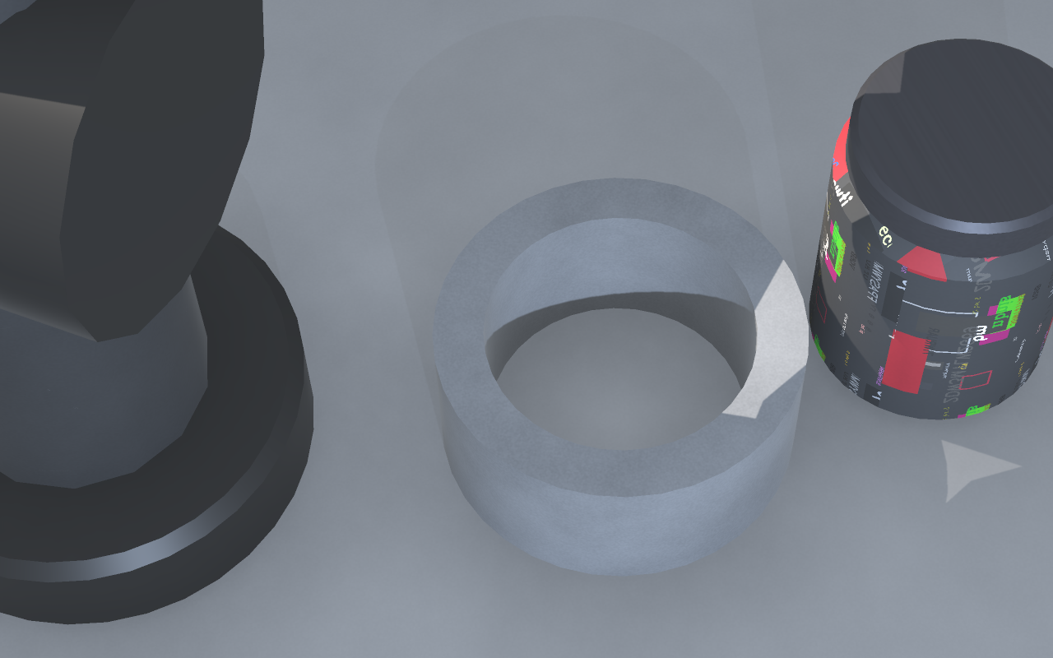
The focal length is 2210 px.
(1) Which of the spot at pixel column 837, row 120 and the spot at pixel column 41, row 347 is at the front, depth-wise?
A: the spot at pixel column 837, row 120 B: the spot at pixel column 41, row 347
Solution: B
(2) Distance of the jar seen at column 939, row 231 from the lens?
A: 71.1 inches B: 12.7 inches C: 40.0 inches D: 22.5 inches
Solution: D
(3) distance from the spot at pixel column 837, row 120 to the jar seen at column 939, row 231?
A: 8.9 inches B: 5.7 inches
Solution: B
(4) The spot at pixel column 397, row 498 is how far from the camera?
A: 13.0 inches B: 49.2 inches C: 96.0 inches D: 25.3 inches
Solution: D
